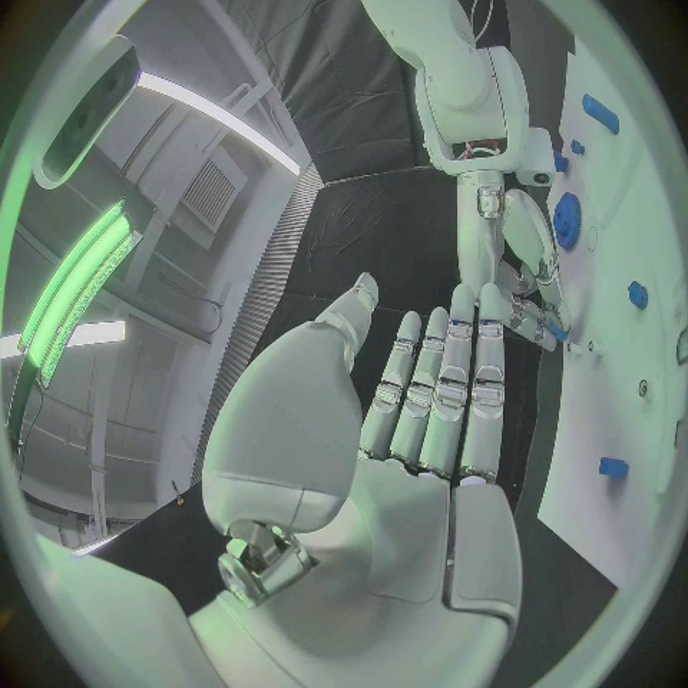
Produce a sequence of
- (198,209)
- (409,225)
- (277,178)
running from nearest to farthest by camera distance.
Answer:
(409,225), (198,209), (277,178)

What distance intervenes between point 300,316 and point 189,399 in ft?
4.39

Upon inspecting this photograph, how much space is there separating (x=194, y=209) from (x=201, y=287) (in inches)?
24.92

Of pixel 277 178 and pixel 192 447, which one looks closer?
pixel 192 447

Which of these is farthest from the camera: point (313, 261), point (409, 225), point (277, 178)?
point (277, 178)

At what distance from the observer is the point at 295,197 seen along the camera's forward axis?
1.52 meters

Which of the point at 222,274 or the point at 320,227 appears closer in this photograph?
the point at 320,227

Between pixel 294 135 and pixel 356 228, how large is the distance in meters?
2.03

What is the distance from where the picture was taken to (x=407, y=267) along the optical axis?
0.85 meters

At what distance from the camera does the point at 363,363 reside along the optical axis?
0.82 meters

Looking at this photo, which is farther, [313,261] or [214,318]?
[214,318]

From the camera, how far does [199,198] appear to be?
4.476 feet

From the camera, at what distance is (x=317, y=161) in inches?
46.68

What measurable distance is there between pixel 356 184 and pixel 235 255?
126.0 cm

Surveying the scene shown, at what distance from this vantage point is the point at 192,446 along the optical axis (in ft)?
4.32

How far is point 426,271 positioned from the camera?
802 mm

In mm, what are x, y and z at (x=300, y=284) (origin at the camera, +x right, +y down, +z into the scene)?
(-284, -306, 1132)

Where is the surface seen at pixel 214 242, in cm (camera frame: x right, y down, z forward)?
(-139.5, -88.0, 165.0)

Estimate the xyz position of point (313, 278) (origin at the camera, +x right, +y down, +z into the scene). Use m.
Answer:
(-0.198, -0.321, 1.094)

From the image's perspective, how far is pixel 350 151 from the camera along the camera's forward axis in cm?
107.6

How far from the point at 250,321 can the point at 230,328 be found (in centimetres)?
27.3

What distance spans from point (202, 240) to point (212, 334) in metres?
0.82

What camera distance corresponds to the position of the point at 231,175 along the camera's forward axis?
1.54m
